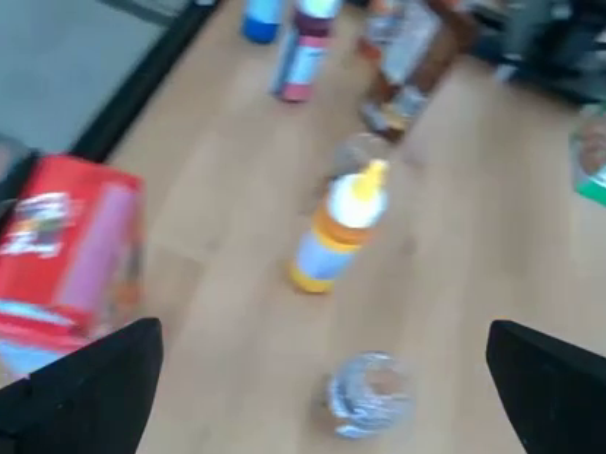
Input: Figure out whether the orange-and-white bottle at (351, 210) lies left or right of the hand. Tell me briefly.
Output: Right!
Input: Gripper needs to go left or right to reach the box at (56, 292)? Tell me briefly.
Output: Left, as far as I can tell.
Input: By how much should the gripper move forward to bring its tips level with the box at (56, 292)? Answer in inches. Tell me briefly.
Output: 2.0 inches more.
